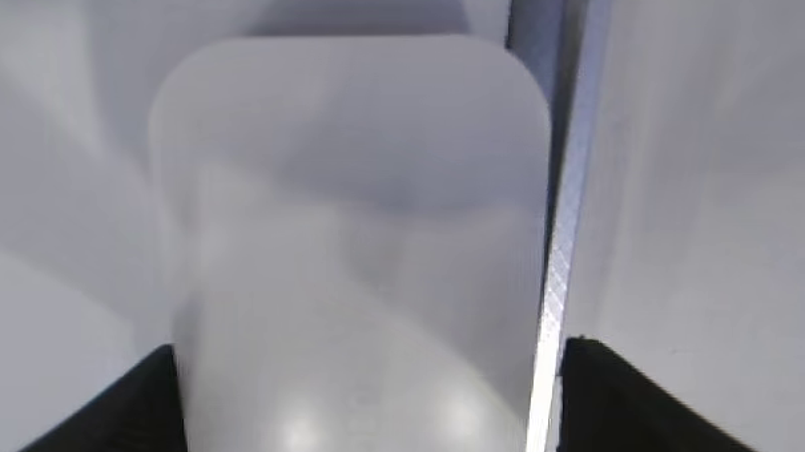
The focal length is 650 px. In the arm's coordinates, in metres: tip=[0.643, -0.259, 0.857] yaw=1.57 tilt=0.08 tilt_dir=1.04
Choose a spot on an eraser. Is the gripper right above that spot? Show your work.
Eraser: at (354, 297)
Going straight down, the gripper lands at: (375, 382)
Error right in the picture ≈ -0.004 m
Error up in the picture ≈ 0.020 m
Picture right, in the arm's axes = (cos(yaw), sin(yaw)) = (cos(1.57), sin(1.57)) = (0.001, 1.000)
Picture up, in the arm's axes = (-sin(yaw), cos(yaw)) = (-1.000, 0.001)
Move = error right × picture right + error up × picture up = -0.004 × (0.001, 1.000) + 0.020 × (-1.000, 0.001) = (-0.020, -0.004) m
New position = tip + move = (0.643, -0.259) + (-0.020, -0.004) = (0.623, -0.263) m
Distance to move = √((-0.020)² + (-0.004)²) = 0.02040 m
Lined up (within 0.02 m)? 0.02040 ≥ 0.02, so no
